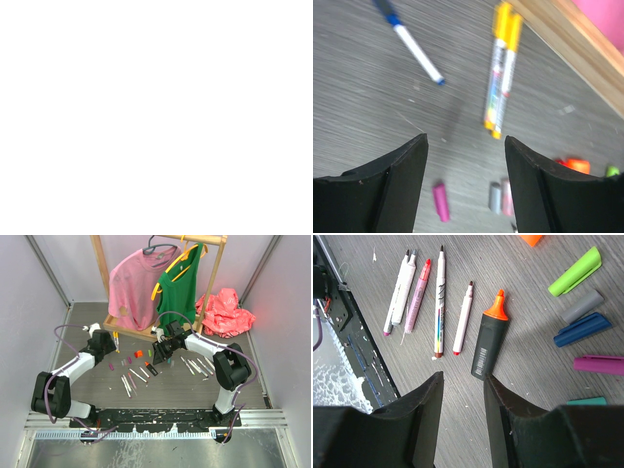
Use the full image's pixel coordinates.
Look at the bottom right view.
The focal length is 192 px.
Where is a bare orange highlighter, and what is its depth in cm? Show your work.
Position in the image: (488, 347)
Edges: (482, 380), (502, 289)
Apparent span = √((502 − 482)² + (380 − 289)²) = 93 px
Actual span ≈ 9.9 cm
Distance = focal length × actual span ÷ apparent span = 192 × 9.9 ÷ 93 = 20.4 cm
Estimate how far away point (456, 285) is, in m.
0.223
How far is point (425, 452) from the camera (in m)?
0.083
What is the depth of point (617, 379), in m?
0.155
